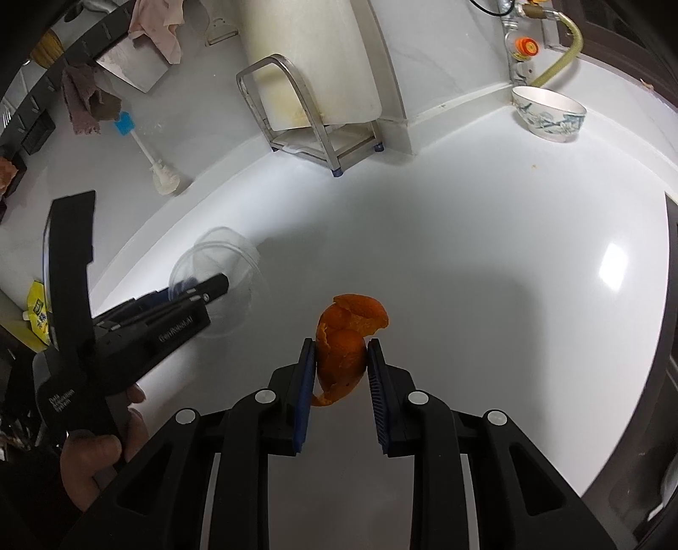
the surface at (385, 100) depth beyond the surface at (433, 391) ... 109 mm
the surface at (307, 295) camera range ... 208 mm
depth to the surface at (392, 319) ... 173 mm
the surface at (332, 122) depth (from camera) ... 227 mm
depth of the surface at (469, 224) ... 196 mm
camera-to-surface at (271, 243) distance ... 261 mm
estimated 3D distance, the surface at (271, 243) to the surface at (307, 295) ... 87 mm
